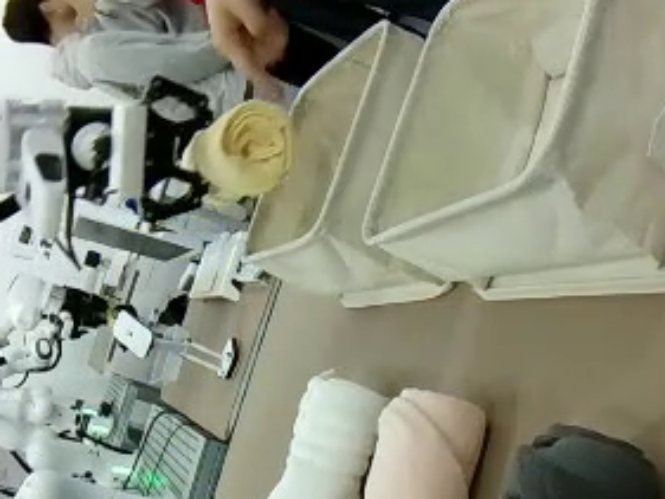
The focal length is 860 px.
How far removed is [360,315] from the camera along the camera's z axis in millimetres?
965

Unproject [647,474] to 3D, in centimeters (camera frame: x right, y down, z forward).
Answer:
(16.4, 11.4, 41.6)

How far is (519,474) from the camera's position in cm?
42.7

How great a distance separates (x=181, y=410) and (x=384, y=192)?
210.4 centimetres

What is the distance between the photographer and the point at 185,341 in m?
2.937

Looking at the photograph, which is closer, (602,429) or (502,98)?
(602,429)

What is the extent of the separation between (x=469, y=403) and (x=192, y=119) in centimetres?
38.2

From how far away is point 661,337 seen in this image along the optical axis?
481 mm

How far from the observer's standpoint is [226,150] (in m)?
0.786

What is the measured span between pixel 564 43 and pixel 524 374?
0.897 ft

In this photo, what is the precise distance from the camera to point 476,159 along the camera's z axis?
710mm

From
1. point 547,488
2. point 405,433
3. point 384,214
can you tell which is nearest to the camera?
point 547,488

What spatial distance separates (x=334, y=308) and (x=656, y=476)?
26.05 inches

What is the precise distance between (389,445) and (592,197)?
25.8cm

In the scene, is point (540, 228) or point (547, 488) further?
point (540, 228)

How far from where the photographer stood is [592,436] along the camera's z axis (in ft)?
1.396

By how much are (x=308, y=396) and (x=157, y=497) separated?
5.106ft

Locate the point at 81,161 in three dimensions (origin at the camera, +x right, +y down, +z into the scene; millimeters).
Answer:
(-209, -77, 701)

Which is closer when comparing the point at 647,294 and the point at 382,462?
the point at 647,294

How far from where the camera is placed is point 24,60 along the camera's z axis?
4582 millimetres

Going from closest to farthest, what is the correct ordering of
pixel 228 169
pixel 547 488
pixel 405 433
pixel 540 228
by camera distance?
pixel 547 488
pixel 540 228
pixel 405 433
pixel 228 169

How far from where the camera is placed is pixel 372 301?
0.931 m

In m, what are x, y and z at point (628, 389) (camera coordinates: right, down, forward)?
(0.178, 0.081, 0.491)
